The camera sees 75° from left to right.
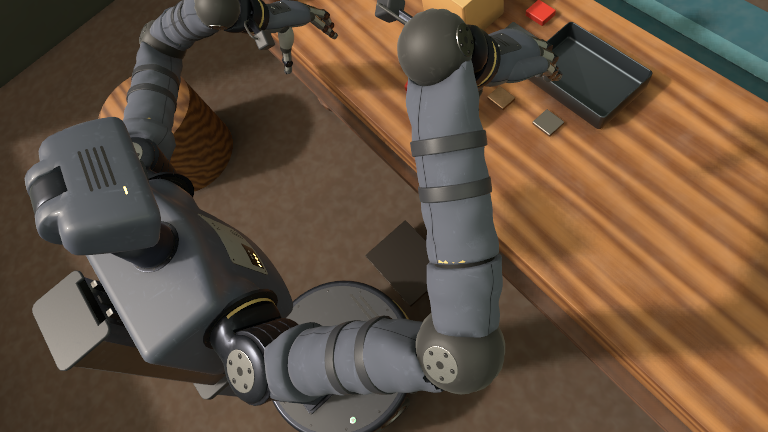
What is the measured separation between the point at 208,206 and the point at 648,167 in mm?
1914

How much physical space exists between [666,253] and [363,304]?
1.033 m

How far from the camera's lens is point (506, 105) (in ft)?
3.687

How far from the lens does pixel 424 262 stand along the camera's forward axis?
1960 mm

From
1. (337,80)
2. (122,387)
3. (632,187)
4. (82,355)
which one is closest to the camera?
(82,355)

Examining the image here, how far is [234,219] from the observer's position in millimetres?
2302

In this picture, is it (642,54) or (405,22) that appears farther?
(642,54)

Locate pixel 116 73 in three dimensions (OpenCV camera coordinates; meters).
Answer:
(-1.511, -0.805, 2.839)

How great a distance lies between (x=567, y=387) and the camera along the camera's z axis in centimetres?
174.9

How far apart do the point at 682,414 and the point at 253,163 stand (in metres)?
1.997

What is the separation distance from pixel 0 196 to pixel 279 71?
1633 mm

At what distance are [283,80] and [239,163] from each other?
0.494 m

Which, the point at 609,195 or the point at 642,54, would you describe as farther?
the point at 642,54

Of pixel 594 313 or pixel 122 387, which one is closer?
pixel 594 313

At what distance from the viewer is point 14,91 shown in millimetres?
2967

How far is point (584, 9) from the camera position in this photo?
1.187m

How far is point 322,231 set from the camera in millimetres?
2183

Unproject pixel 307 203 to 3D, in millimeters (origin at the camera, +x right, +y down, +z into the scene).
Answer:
(-343, -56, 2252)

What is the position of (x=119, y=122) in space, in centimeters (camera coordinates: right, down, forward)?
(-33.6, -11.9, 63.9)

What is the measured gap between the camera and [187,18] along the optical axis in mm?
870

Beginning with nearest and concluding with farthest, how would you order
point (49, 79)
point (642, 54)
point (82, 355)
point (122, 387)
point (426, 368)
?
point (426, 368) < point (82, 355) < point (642, 54) < point (122, 387) < point (49, 79)

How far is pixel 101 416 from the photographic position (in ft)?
6.813

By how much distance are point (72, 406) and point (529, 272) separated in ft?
6.788
